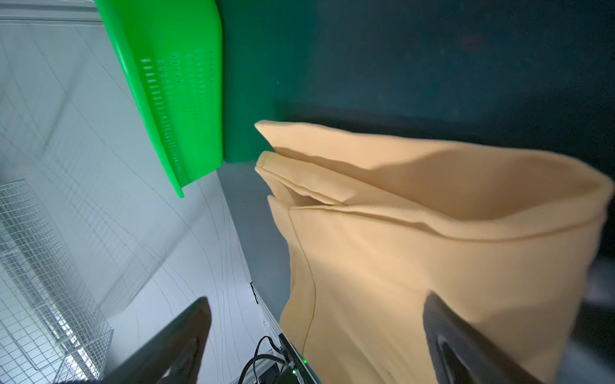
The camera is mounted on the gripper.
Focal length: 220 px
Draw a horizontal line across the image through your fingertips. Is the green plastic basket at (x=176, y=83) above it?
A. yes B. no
A
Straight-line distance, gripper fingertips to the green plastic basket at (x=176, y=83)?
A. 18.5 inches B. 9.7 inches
B
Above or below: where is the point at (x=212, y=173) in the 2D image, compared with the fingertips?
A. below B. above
B
